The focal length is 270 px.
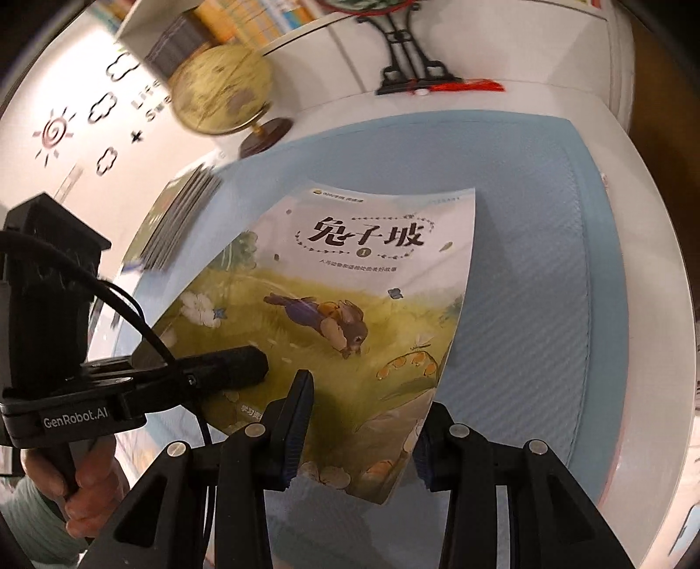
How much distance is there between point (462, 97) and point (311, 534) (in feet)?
1.733

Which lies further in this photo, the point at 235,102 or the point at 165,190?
the point at 165,190

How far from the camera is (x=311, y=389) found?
0.104 meters

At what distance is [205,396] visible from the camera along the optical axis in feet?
0.376

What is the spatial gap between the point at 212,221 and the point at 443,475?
43.5 centimetres

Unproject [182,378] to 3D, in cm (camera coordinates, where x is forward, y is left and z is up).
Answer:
(9.4, 7.2, -2.9)

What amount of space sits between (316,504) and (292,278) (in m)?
0.157

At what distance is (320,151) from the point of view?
32.0 centimetres

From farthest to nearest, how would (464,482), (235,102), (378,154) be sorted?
(235,102), (378,154), (464,482)

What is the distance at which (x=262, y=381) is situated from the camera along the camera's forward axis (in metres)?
0.125

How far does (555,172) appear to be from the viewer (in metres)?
0.169

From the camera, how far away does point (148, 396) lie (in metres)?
0.073

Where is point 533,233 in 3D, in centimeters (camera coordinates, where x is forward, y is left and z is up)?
(16.1, -13.3, 5.7)

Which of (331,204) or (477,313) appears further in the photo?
(331,204)

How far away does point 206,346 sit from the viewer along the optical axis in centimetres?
12.9

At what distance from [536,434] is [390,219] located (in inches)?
6.90

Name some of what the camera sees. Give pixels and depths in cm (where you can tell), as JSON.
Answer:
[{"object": "mat", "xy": [525, 262], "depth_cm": 15.7}, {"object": "black stand", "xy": [407, 57]}, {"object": "book", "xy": [350, 272], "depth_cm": 16.3}, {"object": "globe", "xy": [221, 88]}]

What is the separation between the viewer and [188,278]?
32.8 cm
